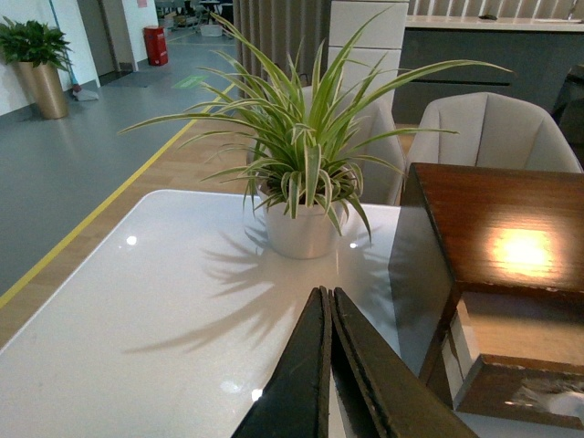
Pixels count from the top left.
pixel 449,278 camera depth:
340 millimeters
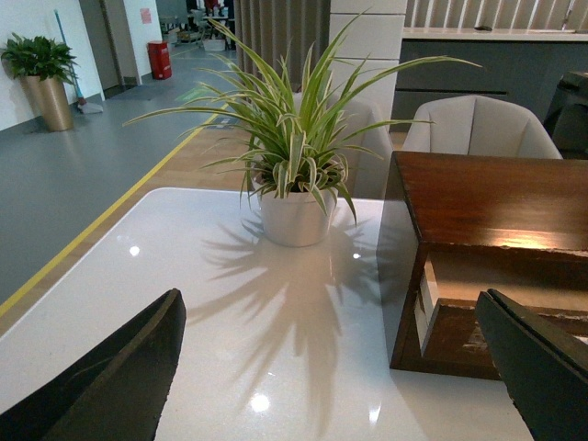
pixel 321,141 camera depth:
655 millimeters
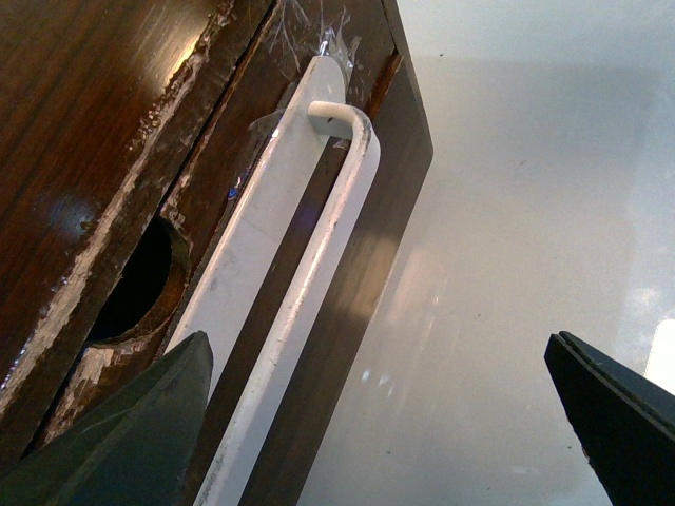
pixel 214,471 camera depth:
118 millimeters
